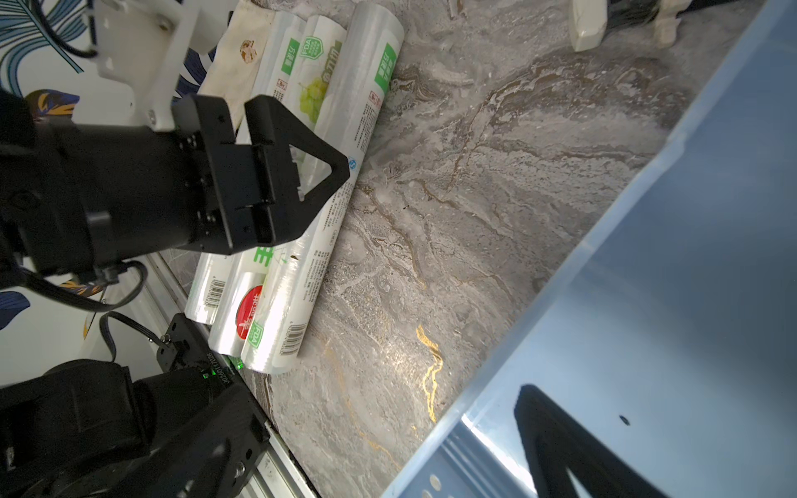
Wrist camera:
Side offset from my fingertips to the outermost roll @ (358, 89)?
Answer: Estimate: 2.8 centimeters to the left.
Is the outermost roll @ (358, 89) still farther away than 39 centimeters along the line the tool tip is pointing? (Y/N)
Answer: N
